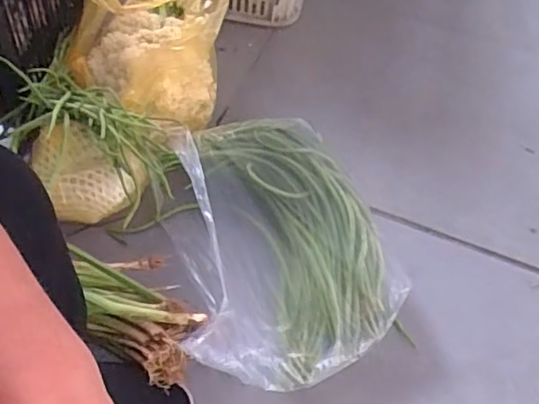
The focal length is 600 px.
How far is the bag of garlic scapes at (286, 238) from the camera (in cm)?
83.4
